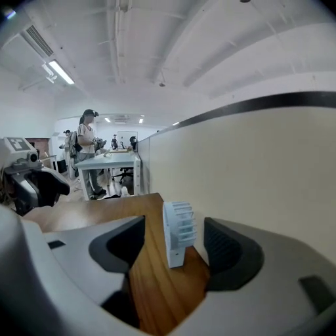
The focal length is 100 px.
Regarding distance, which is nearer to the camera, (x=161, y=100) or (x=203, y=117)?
(x=203, y=117)

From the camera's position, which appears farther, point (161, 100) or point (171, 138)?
point (161, 100)

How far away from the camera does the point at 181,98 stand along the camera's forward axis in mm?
3531

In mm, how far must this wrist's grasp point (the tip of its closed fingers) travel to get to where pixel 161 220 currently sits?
194

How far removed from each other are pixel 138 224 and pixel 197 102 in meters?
4.773

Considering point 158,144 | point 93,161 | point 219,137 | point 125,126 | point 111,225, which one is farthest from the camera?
point 125,126

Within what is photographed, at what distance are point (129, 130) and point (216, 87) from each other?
4341mm

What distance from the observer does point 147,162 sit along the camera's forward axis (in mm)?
728

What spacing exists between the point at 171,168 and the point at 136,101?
4.066 m

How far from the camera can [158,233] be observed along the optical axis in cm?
22.4

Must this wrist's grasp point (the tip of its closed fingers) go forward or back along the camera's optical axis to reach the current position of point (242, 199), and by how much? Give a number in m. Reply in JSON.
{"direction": "back", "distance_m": 0.018}

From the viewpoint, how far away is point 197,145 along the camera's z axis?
0.160 m

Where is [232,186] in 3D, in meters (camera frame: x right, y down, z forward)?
(0.075, 0.021, 0.101)

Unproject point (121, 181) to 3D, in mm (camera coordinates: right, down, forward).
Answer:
(-1177, 335, 2352)

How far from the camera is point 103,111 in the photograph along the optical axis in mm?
3080

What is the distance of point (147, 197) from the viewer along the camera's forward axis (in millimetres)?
396

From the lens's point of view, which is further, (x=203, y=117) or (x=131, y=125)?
(x=131, y=125)

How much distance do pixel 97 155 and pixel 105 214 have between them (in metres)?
1.634

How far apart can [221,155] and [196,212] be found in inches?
4.72

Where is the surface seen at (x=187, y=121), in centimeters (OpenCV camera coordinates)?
(3.8, -9.2, 18.3)

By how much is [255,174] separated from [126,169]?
2871 millimetres

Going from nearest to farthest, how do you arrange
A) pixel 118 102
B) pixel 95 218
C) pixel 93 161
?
pixel 95 218, pixel 93 161, pixel 118 102

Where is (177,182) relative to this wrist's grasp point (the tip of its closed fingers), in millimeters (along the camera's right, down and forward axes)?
(25, -18, 141)

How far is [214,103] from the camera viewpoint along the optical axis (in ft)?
12.593

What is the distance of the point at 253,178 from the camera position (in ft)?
0.249

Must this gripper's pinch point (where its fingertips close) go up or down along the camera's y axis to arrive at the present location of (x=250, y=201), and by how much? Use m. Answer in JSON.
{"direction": "up", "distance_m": 0.019}

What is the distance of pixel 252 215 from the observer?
0.076 metres
